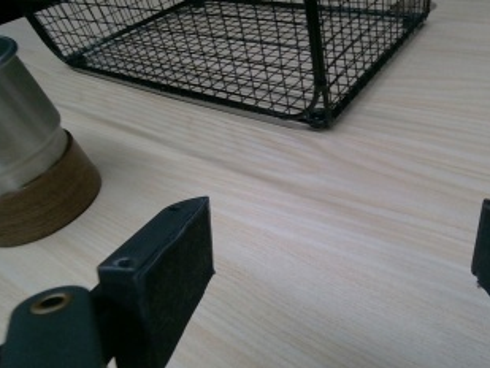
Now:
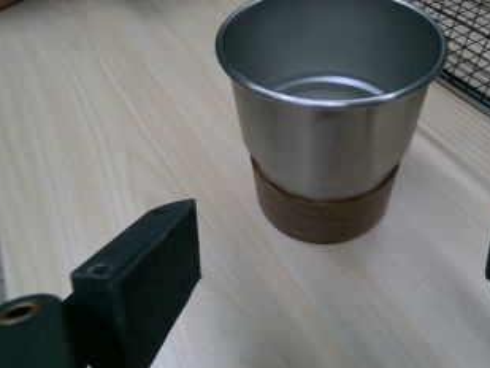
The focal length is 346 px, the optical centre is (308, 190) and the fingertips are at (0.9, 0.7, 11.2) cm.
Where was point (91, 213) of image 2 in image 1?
out of view
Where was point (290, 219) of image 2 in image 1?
out of view
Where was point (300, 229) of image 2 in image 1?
[0, 234]
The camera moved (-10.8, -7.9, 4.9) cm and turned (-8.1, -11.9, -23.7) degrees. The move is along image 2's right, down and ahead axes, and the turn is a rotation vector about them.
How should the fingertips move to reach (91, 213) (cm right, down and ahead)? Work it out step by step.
In image 1: out of view, so can't triangulate
Depth by eye ~ 17.4 cm
Right of the camera = (x - centre x) * depth / focal length = (91 - 308) * 17.4 / 346 = -10.9 cm
Down from the camera = (y - centre y) * depth / focal length = (213 - 190) * 17.4 / 346 = 1.2 cm
From the fingertips = (right, down, depth) - fingertips = (-10.9, 1.2, 17.4) - (0.9, 0.7, 11.2) = (-11.8, 0.5, 6.2) cm
Would closing now pinch that exact spot? no
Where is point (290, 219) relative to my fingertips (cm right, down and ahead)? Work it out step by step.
In image 1: out of view, so can't triangulate
Depth by eye ~ 15.4 cm
Right of the camera = (x - centre x) * depth / focal length = (290 - 308) * 15.4 / 346 = -0.8 cm
Down from the camera = (y - centre y) * depth / focal length = (219 - 190) * 15.4 / 346 = 1.3 cm
From the fingertips = (right, down, depth) - fingertips = (-0.8, 1.3, 15.4) - (0.9, 0.7, 11.2) = (-1.7, 0.6, 4.2) cm
Would closing now pinch that exact spot? no
